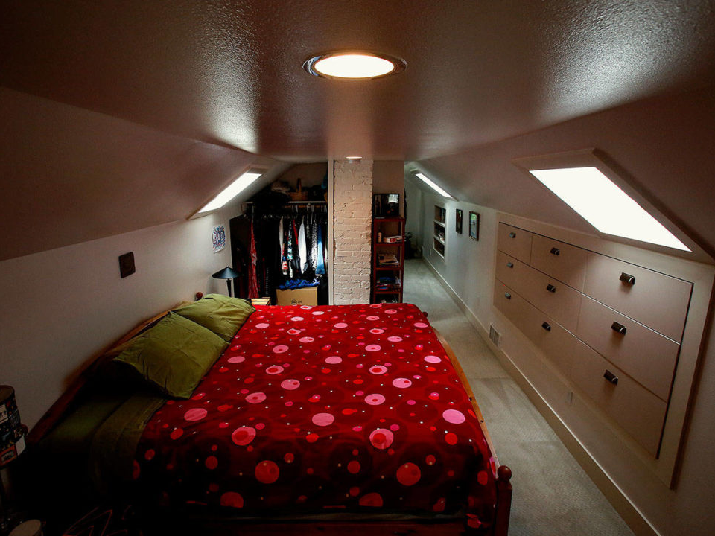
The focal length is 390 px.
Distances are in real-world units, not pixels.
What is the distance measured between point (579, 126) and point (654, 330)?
4.12 ft

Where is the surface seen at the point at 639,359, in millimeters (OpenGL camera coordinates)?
(1612, -526, -2227)

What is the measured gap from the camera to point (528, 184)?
292 centimetres

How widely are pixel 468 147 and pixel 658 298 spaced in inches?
58.1

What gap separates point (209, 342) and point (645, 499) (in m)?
2.88

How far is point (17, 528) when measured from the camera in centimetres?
150

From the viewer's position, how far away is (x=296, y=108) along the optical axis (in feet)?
4.37

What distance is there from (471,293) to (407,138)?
356cm

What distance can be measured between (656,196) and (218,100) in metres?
1.84

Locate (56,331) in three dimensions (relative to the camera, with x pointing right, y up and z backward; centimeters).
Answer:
(-160, -34, -206)

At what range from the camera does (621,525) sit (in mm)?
2301

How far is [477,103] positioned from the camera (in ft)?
4.08

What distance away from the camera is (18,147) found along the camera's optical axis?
118cm

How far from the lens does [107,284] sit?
246cm

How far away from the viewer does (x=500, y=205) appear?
13.3ft

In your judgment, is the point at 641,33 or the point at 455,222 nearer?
the point at 641,33

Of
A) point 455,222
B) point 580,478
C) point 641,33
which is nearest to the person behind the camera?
point 641,33

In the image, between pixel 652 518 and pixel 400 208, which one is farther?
pixel 400 208

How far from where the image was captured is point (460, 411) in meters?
2.20

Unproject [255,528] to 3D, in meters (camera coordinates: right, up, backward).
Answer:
(-0.52, -1.32, -1.97)

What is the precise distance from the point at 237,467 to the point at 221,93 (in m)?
1.71

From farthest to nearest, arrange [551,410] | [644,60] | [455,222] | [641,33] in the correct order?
[455,222], [551,410], [644,60], [641,33]

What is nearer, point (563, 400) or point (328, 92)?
point (328, 92)
